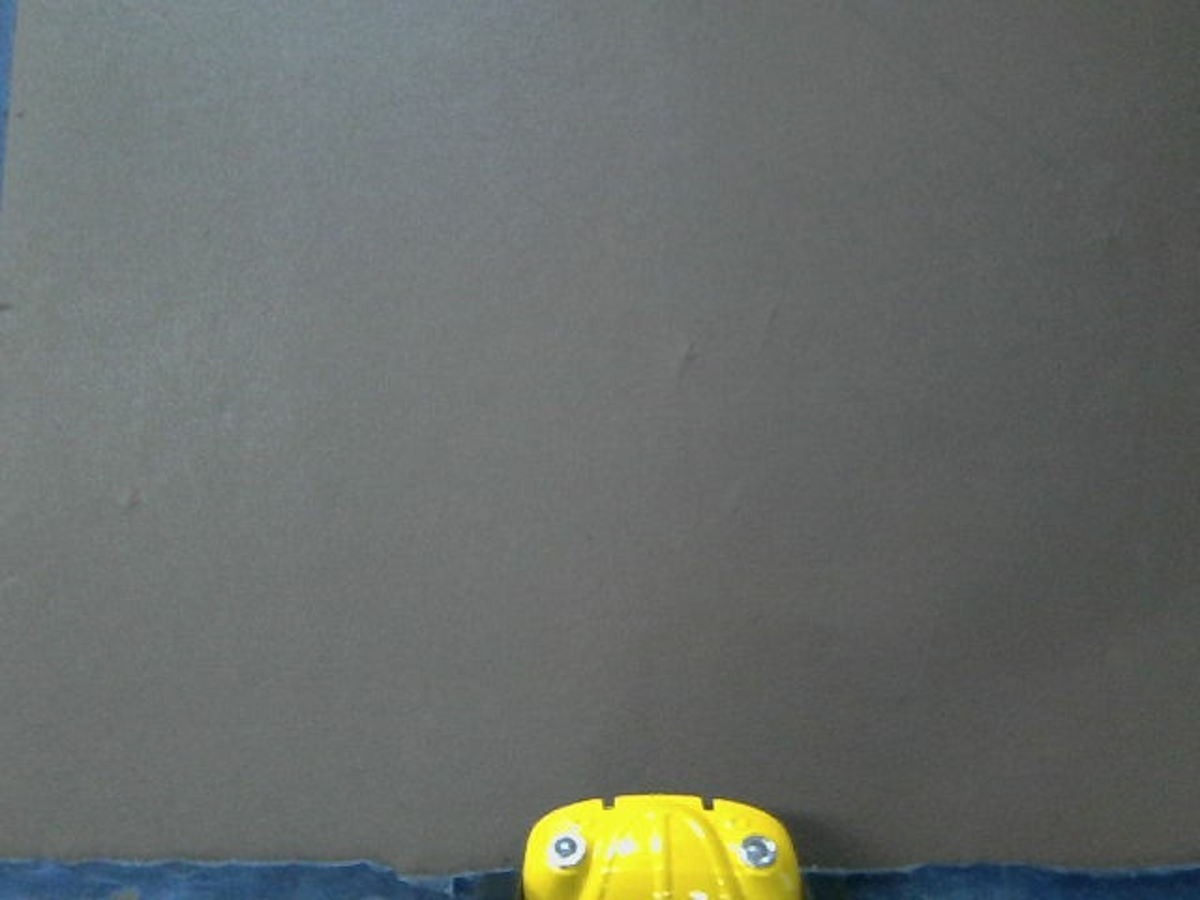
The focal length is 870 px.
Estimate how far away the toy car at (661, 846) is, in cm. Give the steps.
True span ≈ 4.6 cm
Edges: (524, 846), (794, 846)
Apparent span = 794 - 524 = 270 px
Distance = focal length * true span / apparent span = 870 * 4.6 / 270 = 14.8 cm
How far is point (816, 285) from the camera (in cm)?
18.5
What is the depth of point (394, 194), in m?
0.196
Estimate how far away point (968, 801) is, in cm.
16.8
